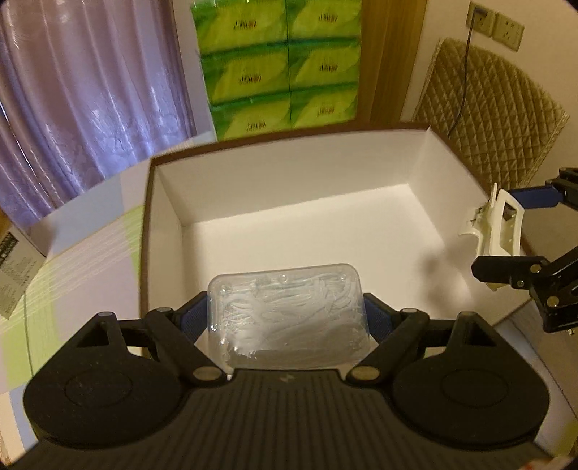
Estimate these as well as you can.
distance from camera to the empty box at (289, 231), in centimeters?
32.7
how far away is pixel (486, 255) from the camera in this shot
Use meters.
0.135
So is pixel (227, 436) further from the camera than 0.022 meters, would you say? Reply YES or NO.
YES
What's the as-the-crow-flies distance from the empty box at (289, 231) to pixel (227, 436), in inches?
11.4
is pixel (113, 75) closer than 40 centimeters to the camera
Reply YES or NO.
NO
